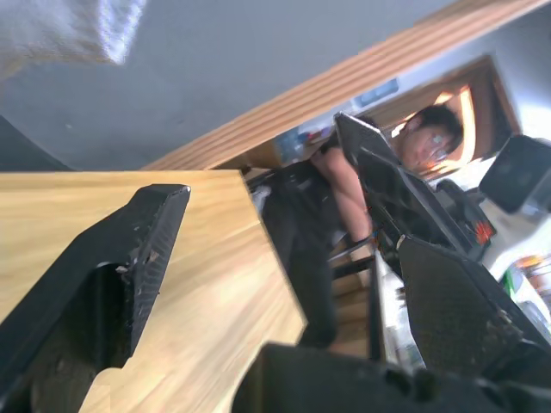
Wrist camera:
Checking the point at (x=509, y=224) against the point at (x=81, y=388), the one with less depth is the point at (x=81, y=388).
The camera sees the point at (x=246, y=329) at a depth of 14.1 in.
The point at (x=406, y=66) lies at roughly 18.1 in from the camera.
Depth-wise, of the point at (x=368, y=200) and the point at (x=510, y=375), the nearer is the point at (x=510, y=375).
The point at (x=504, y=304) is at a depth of 2.8 in.
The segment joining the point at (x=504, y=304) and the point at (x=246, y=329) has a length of 12.5 in.
